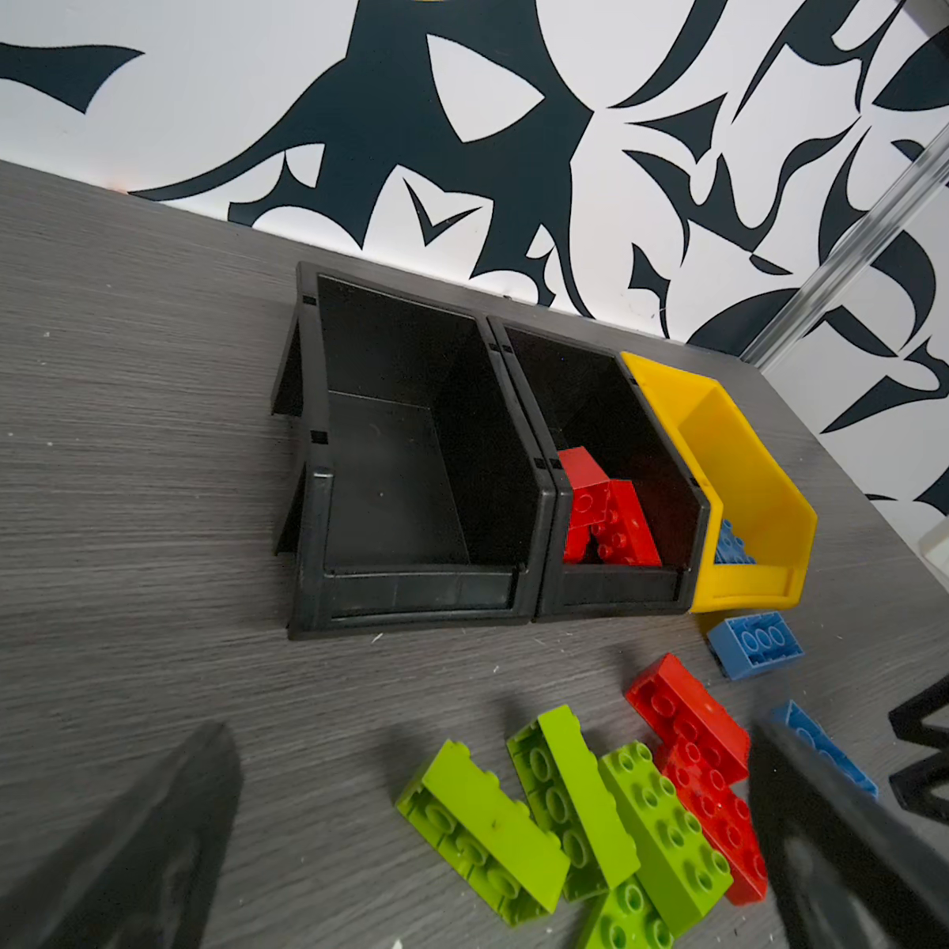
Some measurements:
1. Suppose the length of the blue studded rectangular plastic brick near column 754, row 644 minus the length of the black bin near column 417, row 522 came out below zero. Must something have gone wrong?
No.
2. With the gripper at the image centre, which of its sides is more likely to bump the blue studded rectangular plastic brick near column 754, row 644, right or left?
Right.
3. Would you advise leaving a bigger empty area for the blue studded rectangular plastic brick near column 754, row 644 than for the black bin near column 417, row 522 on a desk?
No.
